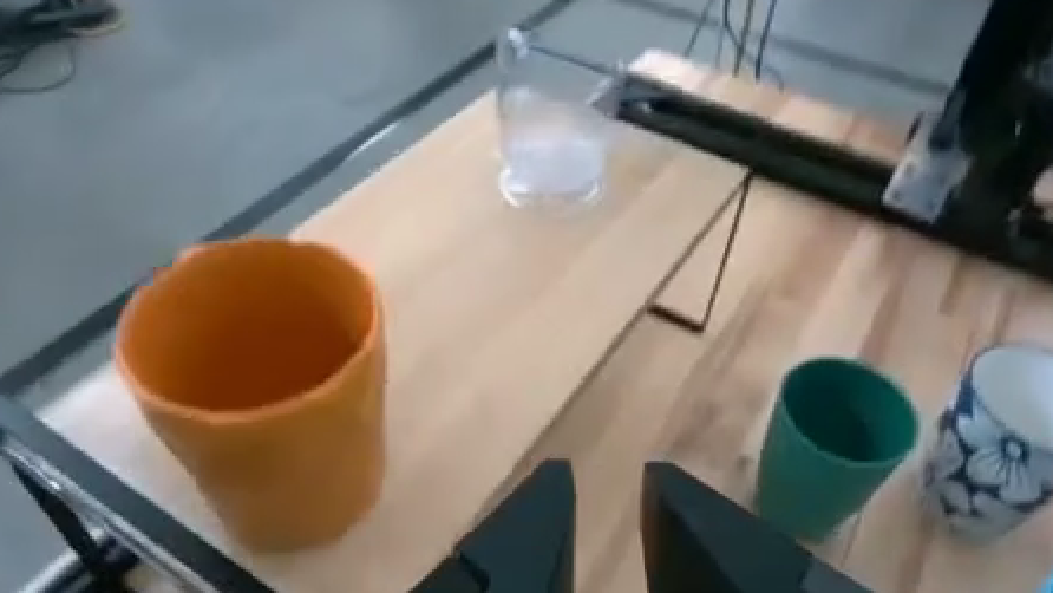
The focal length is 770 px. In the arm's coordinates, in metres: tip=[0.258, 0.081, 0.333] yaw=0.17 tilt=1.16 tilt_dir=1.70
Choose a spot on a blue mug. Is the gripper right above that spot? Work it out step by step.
Blue mug: pixel (1037, 426)
Where the gripper would land: below the image
Error right in the image ≈ 0.297 m
Error up in the image ≈ 0.222 m
Image right, in the arm's axes = (cos(yaw), sin(yaw)) = (cos(0.17), sin(0.17)) = (0.986, 0.169)
Image up, in the arm's axes = (-sin(yaw), cos(yaw)) = (-0.169, 0.986)
Move = error right * image right + error up * image up = 0.297 * (0.986, 0.169) + 0.222 * (-0.169, 0.986) = (0.255, 0.269) m
Goal = tip + move = (0.258, 0.081) + (0.255, 0.269) = (0.513, 0.350) m
Length of the move = sqrt(0.255^2 + 0.269^2) = 0.371 m
Lined up (within 0.02 m)? 0.371 >= 0.02, so no
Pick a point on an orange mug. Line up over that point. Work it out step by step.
Orange mug: pixel (251, 331)
Where the gripper would land: below the image
Error right in the image ≈ -0.114 m
Error up in the image ≈ 0.163 m
Image right, in the arm's axes = (cos(yaw), sin(yaw)) = (cos(0.17), sin(0.17)) = (0.986, 0.169)
Image up, in the arm's axes = (-sin(yaw), cos(yaw)) = (-0.169, 0.986)
Move = error right * image right + error up * image up = -0.114 * (0.986, 0.169) + 0.163 * (-0.169, 0.986) = (-0.140, 0.141) m
Goal = tip + move = (0.258, 0.081) + (-0.140, 0.141) = (0.118, 0.222) m
Length of the move = sqrt((-0.140)^2 + 0.141^2) = 0.199 m
Lined up already (within 0.02 m)? 0.199 >= 0.02, so no
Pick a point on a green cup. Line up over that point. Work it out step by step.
Green cup: pixel (844, 426)
Where the gripper would land: below the image
Error right in the image ≈ 0.203 m
Error up in the image ≈ 0.249 m
Image right, in the arm's axes = (cos(yaw), sin(yaw)) = (cos(0.17), sin(0.17)) = (0.986, 0.169)
Image up, in the arm's axes = (-sin(yaw), cos(yaw)) = (-0.169, 0.986)
Move = error right * image right + error up * image up = 0.203 * (0.986, 0.169) + 0.249 * (-0.169, 0.986) = (0.158, 0.280) m
Goal = tip + move = (0.258, 0.081) + (0.158, 0.280) = (0.416, 0.361) m
Length of the move = sqrt(0.158^2 + 0.280^2) = 0.322 m
Lined up already (within 0.02 m)? 0.322 >= 0.02, so no
